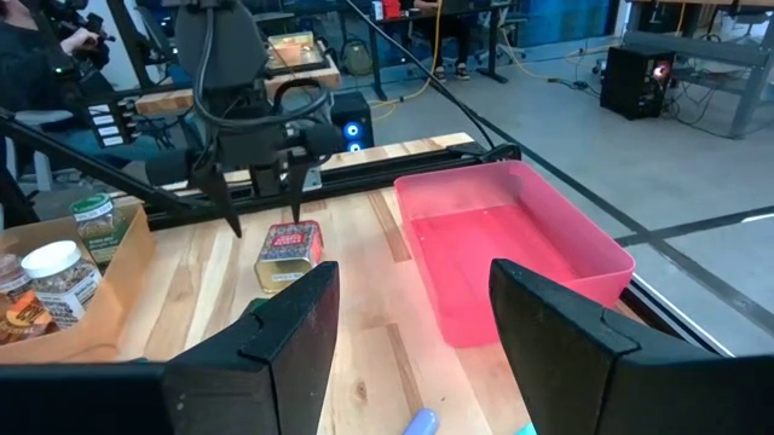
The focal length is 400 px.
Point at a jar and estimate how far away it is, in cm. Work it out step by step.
Pixel: (65, 276)
Opposite edges: (43, 247), (85, 309)
Size in pixels = √((85 - 43)² + (309 - 247)²) = 75 px
Actual size ≈ 7.5 cm
Depth = focal length × actual size / size in pixels = 400 × 7.5 / 75 = 40.0 cm
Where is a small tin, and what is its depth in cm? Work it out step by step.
Pixel: (292, 251)
Opposite edges: (256, 272), (319, 227)
Size in pixels = √((319 - 256)² + (272 - 227)²) = 77 px
Actual size ≈ 9.3 cm
Depth = focal length × actual size / size in pixels = 400 × 9.3 / 77 = 48.3 cm
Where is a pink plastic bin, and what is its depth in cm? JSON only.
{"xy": [485, 212], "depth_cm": 60.4}
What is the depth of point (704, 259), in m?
1.567
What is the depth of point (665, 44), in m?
2.838
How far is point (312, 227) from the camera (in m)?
0.497
